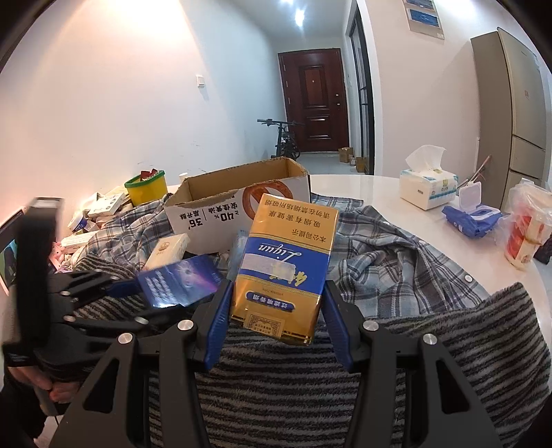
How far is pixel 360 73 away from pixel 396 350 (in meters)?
3.11

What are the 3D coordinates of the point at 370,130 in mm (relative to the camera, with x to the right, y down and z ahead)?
(1168, -1233, 2216)

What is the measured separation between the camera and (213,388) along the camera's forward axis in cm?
12.3

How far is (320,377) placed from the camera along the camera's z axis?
12.5cm

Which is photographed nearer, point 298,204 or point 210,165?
point 298,204

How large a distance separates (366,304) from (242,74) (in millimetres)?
2391

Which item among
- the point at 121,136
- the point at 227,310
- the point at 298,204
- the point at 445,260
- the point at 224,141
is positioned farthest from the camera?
the point at 224,141

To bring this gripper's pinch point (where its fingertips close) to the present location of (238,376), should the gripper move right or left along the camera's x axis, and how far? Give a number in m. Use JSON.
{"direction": "left", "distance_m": 0.028}

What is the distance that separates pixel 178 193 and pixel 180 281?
0.635 ft

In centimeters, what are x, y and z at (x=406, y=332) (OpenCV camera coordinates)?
(9.8, 7.7, 12.3)

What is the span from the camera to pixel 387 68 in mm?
1015

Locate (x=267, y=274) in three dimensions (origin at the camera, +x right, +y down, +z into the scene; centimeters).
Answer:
(-0.4, 2.3, 11.0)

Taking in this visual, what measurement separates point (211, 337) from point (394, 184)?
22.28 inches

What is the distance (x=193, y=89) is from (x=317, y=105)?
3.10 meters

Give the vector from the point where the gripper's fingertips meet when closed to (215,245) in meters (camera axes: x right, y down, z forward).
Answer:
(-0.090, -0.013, 0.183)

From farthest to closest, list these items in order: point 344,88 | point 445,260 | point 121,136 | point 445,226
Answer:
point 344,88 > point 121,136 > point 445,226 > point 445,260

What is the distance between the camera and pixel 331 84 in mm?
3199

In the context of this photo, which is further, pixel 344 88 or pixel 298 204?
pixel 344 88

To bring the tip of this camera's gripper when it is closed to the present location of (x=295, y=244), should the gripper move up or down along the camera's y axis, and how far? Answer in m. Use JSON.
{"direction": "up", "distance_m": 0.029}

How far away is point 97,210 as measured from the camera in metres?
0.50

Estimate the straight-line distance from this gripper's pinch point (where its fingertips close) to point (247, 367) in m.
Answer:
0.07

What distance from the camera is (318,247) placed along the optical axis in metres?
0.12

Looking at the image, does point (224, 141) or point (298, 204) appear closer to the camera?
point (298, 204)

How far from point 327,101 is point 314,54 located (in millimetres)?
1031

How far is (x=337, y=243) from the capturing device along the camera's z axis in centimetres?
28.0

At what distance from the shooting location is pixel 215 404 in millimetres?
112

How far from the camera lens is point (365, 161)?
268.1 centimetres
